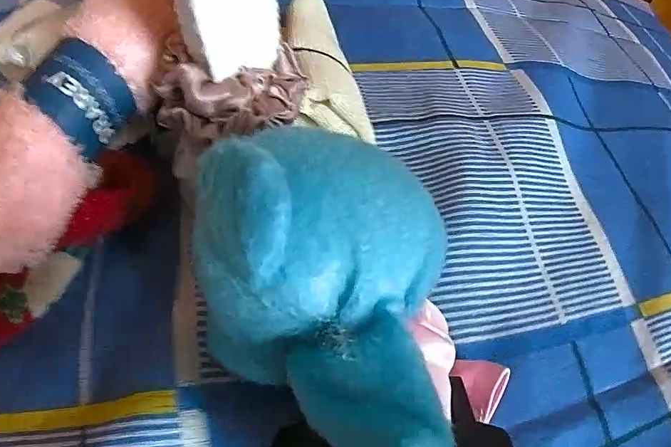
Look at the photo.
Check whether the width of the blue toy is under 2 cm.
no

